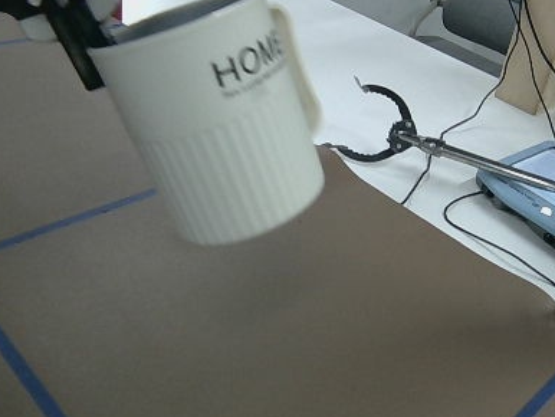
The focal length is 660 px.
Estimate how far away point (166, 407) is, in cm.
46.1
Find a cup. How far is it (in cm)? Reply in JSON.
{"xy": [206, 78], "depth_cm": 31.5}
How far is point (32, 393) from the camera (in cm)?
45.1
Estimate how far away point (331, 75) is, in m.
1.254
